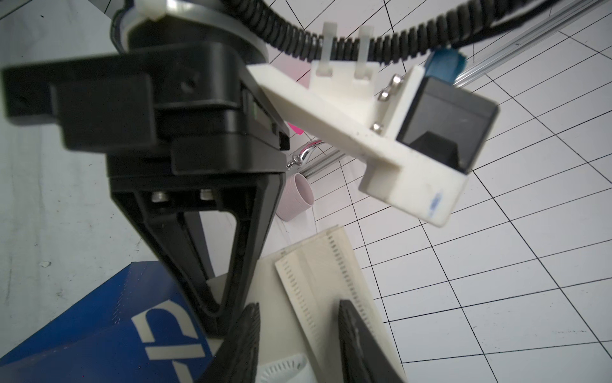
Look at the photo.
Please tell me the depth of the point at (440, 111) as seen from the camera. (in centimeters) 7.8
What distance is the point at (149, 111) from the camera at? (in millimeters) 56
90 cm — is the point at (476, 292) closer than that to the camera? yes
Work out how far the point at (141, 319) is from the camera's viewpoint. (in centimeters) 10.9
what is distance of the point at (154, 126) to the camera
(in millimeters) 58
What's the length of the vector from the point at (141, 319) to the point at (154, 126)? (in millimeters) 101
